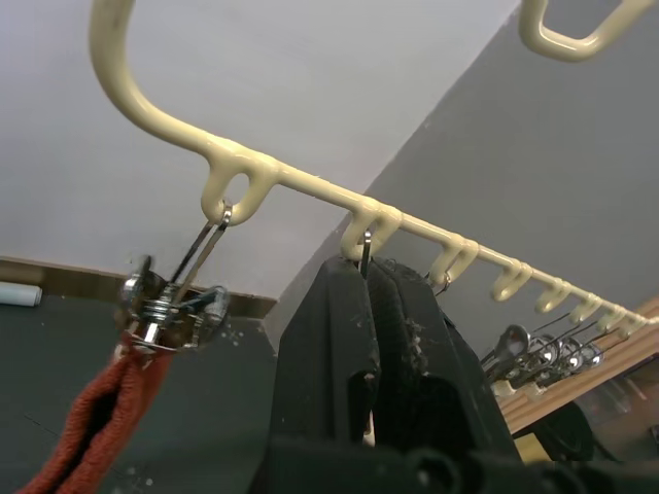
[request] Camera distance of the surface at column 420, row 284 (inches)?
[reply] 3.3 in
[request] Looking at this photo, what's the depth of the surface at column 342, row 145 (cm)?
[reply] 82.5 cm
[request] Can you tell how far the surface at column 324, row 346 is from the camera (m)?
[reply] 0.066 m
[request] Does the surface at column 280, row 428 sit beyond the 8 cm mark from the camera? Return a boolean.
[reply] false
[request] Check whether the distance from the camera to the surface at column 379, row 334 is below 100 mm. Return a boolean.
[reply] true
